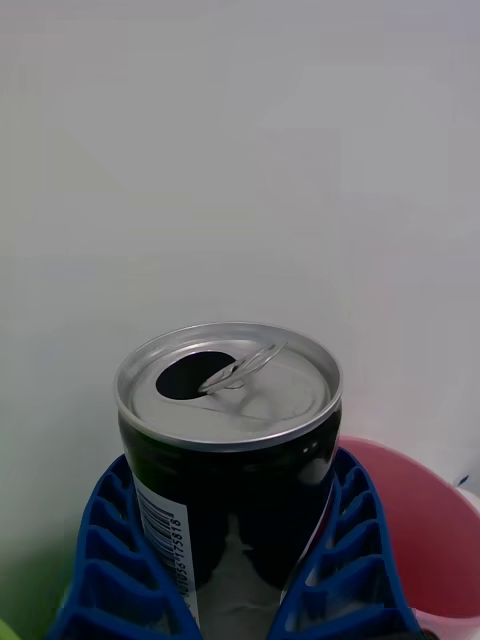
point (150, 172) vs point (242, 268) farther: Point (242, 268).
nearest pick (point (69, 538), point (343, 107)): Point (343, 107).
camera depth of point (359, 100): 0.216 metres.
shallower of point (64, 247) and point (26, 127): Point (26, 127).
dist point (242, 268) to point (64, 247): 0.096 metres.
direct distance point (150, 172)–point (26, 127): 0.050 metres.
